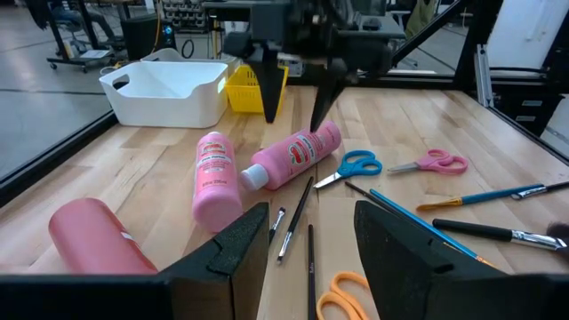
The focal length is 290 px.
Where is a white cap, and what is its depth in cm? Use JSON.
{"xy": [253, 176], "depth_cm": 32.7}
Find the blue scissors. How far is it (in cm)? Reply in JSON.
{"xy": [356, 168], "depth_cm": 39.3}
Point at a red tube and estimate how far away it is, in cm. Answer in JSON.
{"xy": [95, 244], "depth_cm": 21.5}
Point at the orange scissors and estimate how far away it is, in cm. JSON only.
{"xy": [336, 296], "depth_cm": 23.4}
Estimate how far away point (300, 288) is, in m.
0.25
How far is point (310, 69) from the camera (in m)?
0.71
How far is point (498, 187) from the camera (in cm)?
37.3
